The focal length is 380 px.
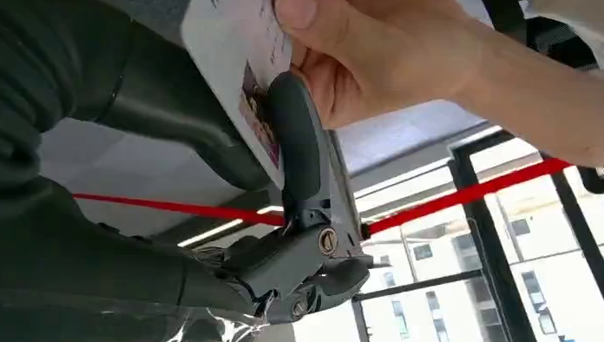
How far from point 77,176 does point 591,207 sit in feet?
12.265

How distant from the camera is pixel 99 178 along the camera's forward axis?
2.714 meters

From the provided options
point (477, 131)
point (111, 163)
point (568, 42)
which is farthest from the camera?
point (477, 131)

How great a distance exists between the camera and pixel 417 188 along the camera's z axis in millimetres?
3869

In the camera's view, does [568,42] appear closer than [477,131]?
Yes

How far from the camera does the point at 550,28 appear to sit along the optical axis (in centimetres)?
89.6

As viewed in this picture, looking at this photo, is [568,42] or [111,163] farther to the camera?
[111,163]

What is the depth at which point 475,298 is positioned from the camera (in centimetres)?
317.9

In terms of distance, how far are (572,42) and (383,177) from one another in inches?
116.61

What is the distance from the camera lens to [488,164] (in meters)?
3.353

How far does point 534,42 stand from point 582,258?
245.8 cm

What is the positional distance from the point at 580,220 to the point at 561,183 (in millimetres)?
299

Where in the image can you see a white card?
(232,50)

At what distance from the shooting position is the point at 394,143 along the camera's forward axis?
3.361 metres

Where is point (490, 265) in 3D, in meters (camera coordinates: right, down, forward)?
(1.489, 0.744, 2.941)

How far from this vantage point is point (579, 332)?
2595 mm

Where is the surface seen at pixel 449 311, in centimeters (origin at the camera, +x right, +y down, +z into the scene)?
(130.4, 123.7, 328.4)

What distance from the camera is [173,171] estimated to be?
112.83 inches
